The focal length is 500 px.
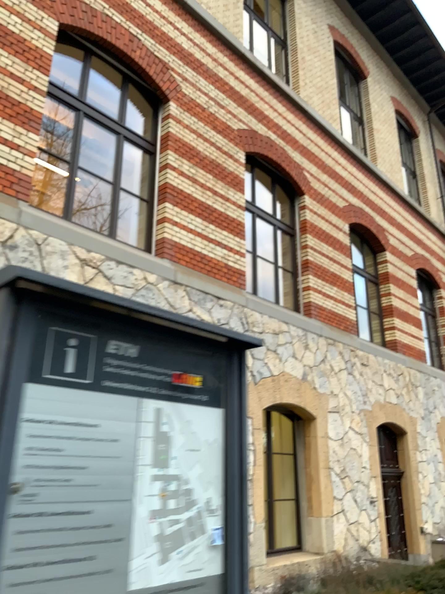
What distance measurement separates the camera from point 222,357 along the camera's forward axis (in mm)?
2084

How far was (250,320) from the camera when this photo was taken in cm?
224

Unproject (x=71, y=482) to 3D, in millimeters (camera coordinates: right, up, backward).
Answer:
(-442, -566, -1467)

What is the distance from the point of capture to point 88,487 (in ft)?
4.92

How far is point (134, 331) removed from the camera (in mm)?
1783

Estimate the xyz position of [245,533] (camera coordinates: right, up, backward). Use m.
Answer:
(0.09, -0.92, -1.88)

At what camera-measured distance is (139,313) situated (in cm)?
174

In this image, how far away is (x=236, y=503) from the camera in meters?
1.90

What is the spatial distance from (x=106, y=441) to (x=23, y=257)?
3.40 m

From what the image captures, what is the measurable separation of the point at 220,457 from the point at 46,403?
768 mm

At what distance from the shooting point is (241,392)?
207cm

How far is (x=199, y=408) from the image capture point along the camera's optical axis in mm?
1928

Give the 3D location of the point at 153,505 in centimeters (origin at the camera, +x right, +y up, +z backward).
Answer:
(-23, -72, -166)

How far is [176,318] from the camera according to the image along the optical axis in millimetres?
1830

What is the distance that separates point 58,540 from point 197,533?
55 cm
